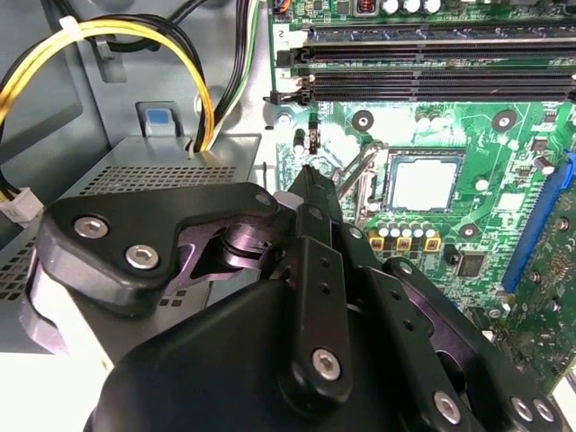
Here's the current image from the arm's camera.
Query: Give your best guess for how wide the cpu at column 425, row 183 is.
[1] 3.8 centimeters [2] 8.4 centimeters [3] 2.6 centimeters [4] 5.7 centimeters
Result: [1]
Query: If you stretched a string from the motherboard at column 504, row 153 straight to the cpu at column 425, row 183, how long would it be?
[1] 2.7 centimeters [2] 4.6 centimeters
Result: [2]
